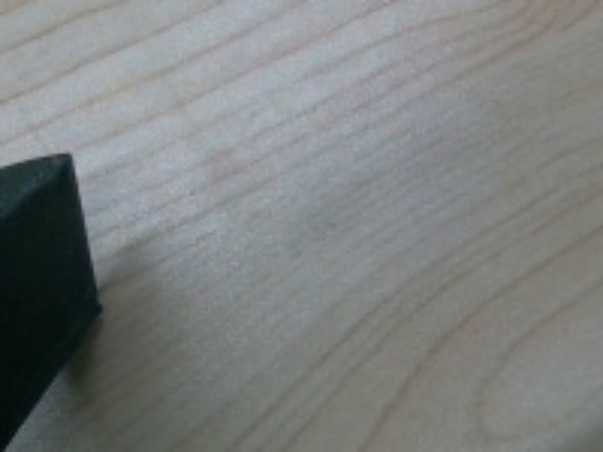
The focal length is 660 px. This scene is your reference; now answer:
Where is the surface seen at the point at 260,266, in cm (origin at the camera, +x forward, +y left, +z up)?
(10.2, 0.6, -0.6)

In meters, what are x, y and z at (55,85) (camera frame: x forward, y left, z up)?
(0.115, 0.041, 0.024)

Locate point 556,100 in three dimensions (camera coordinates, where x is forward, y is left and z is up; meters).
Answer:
(0.106, -0.043, 0.021)

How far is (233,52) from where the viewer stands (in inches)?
4.52

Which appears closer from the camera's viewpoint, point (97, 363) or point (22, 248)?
point (22, 248)

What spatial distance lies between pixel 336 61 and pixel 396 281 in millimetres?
40

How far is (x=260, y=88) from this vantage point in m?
0.112

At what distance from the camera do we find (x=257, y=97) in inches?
4.38

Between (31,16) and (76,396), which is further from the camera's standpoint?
(31,16)

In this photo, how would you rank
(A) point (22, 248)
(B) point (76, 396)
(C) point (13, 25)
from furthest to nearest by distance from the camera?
(C) point (13, 25) → (B) point (76, 396) → (A) point (22, 248)

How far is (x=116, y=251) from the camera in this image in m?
0.104

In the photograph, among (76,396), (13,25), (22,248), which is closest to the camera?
(22,248)

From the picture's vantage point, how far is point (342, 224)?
0.337 feet

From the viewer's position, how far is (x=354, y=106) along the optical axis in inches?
4.30

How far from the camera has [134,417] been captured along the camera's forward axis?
0.096 metres

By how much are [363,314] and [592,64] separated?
0.195ft

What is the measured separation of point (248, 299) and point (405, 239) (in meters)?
0.026

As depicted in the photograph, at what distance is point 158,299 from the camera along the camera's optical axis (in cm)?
10.1

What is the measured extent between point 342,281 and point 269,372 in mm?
17

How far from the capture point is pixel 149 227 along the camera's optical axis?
4.15 inches

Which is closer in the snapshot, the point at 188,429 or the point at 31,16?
the point at 188,429

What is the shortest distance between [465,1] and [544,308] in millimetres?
57
